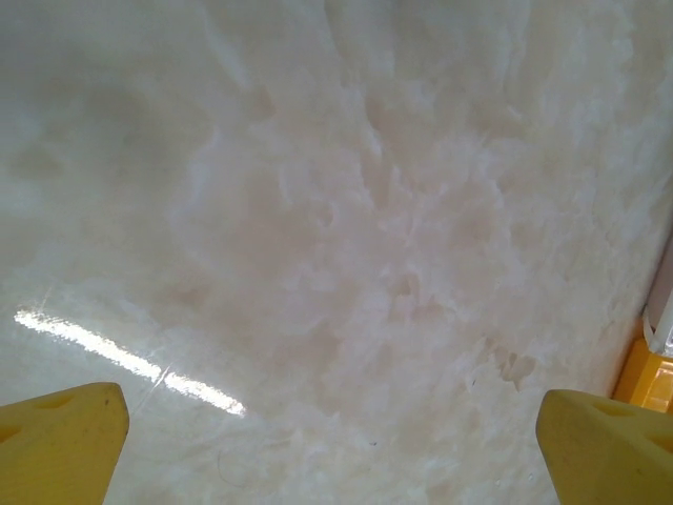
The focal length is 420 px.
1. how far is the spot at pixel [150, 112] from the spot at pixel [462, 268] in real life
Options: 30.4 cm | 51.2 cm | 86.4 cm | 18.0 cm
18.0 cm
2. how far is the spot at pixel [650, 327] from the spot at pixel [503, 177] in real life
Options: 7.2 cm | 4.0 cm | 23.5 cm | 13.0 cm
23.5 cm
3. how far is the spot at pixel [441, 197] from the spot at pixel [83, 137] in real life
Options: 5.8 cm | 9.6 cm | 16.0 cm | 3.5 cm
16.0 cm
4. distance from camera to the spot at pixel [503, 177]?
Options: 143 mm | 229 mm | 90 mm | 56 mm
229 mm
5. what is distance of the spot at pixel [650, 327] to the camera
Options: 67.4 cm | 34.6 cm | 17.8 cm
34.6 cm
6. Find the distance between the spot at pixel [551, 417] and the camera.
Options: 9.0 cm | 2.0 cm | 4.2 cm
9.0 cm
